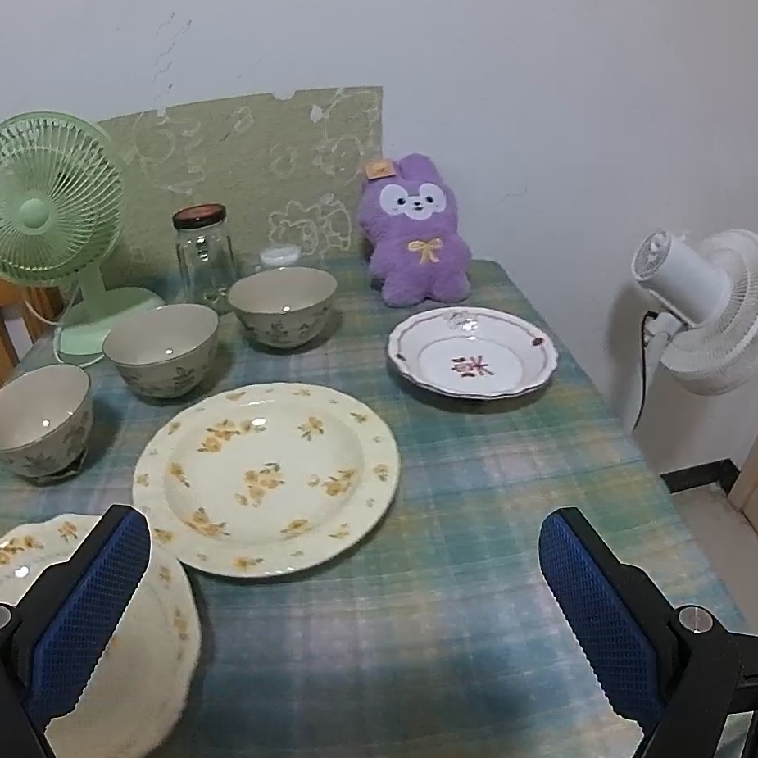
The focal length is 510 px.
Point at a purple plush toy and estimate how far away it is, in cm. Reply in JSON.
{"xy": [408, 210], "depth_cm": 63.4}
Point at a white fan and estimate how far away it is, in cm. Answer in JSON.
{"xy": [726, 292], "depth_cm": 60.8}
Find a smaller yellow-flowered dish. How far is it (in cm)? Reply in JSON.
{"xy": [266, 480], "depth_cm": 39.7}
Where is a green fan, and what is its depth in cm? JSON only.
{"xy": [39, 195], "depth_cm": 44.7}
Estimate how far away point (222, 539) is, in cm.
32.8
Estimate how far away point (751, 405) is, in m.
1.02
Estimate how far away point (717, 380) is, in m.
0.61
